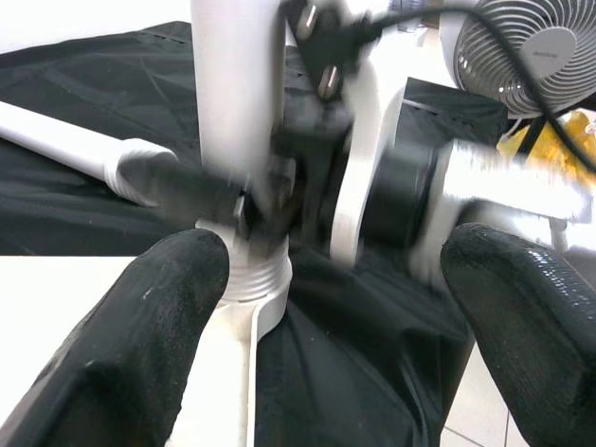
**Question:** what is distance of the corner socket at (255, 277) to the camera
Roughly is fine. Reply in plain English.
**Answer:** The depth is 0.18 m.

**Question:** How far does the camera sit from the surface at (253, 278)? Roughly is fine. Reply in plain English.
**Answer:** The surface at (253, 278) sits about 0.18 m away.

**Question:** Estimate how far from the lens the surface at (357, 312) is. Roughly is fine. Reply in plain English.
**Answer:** Approximately 0.22 m.

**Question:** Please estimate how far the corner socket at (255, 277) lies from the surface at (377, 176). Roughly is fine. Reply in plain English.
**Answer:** Straight line: 0.08 m.

